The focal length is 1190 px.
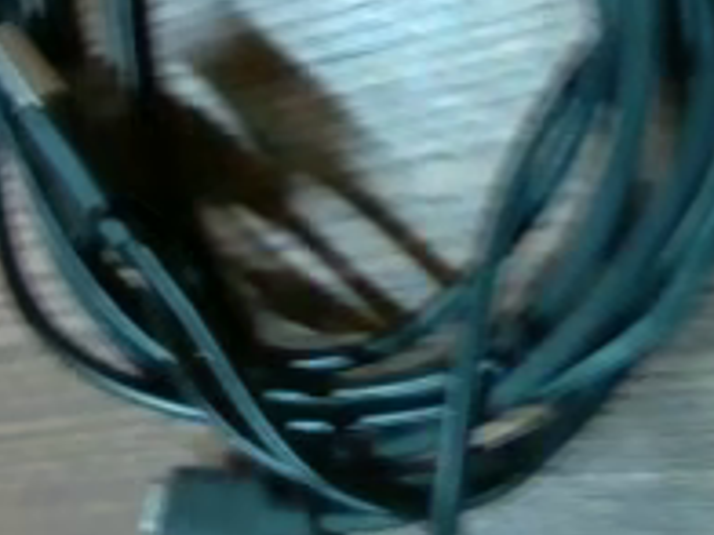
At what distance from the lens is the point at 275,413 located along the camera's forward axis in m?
0.167

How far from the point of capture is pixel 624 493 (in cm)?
16.0

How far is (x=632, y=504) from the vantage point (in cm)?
15.9

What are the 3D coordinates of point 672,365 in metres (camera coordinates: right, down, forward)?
(0.041, 0.013, 0.150)

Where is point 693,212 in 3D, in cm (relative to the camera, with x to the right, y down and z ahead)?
(3.7, -0.6, 12.5)

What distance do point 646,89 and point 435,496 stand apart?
0.063 m

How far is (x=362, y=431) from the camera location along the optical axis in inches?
6.45

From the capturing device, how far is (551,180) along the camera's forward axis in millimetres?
142

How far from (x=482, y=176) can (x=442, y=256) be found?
0.045 ft

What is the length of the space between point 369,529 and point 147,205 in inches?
2.18

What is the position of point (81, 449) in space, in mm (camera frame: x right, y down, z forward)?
(-45, 31, 220)

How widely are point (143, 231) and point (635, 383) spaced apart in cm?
6.9

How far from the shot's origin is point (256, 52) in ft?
0.571

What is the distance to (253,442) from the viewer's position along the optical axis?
0.168m

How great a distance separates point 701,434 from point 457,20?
6.3cm

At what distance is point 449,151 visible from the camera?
160mm

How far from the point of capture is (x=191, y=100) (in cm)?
18.4
